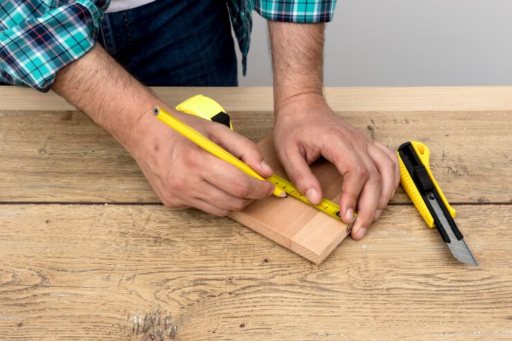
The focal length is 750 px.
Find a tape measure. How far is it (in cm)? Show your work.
Pixel: (223, 118)
Edge pixels: (188, 99), (349, 230)
Size in the image = √((349 − 188)² + (230 − 99)²) = 208 px
Actual size ≈ 24.6 cm
Distance = focal length × actual size ÷ size in the image = 750 × 24.6 ÷ 208 = 88.7 cm
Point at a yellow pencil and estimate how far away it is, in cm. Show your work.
Pixel: (208, 144)
Edge pixels: (153, 110), (286, 196)
Size in the image = √((286 − 153)² + (196 − 110)²) = 158 px
Actual size ≈ 16.7 cm
Distance = focal length × actual size ÷ size in the image = 750 × 16.7 ÷ 158 = 79.3 cm
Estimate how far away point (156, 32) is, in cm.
114.0
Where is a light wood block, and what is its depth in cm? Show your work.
Pixel: (297, 213)
Edge pixels: (259, 146), (332, 249)
Size in the image = √((332 − 259)² + (249 − 146)²) = 126 px
Actual size ≈ 13.8 cm
Distance = focal length × actual size ÷ size in the image = 750 × 13.8 ÷ 126 = 82.1 cm
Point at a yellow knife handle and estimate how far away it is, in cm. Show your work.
Pixel: (414, 189)
Edge pixels: (410, 142), (434, 226)
Size in the image = √((434 − 410)² + (226 − 142)²) = 87 px
Actual size ≈ 10.2 cm
Distance = focal length × actual size ÷ size in the image = 750 × 10.2 ÷ 87 = 87.9 cm
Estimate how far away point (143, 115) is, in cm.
85.9
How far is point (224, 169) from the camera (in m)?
0.798
